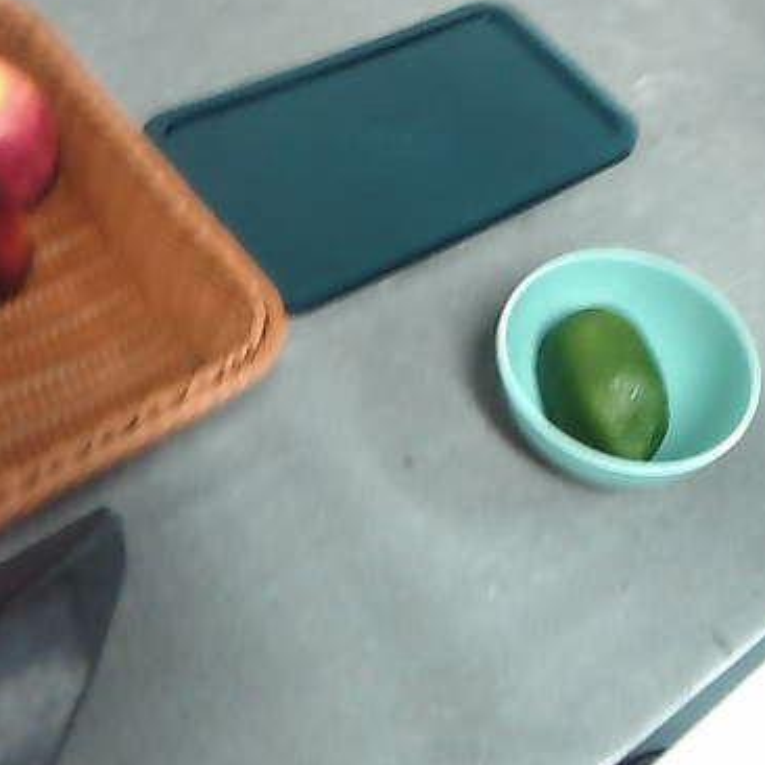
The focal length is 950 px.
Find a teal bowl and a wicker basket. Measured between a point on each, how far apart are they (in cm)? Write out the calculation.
Teal bowl: pixel (701, 343), depth ≈ 47.0 cm
Wicker basket: pixel (143, 320), depth ≈ 46.3 cm
Gap in the image plane ≈ 27.4 cm
Depth gap = 47.0 − 46.3 = 0.7 cm
Total distance = √(gap in the image plane² + depth gap²) = √(27.4² + 0.7²) = 27.4 cm
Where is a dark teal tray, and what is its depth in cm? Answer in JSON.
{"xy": [362, 159], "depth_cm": 55.5}
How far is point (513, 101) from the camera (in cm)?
60.2
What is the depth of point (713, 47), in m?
0.666
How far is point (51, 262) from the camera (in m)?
0.475
